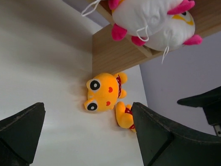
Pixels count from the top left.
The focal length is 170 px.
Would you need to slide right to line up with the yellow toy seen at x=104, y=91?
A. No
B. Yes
B
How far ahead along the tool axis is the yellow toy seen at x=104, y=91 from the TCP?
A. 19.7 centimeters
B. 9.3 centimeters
A
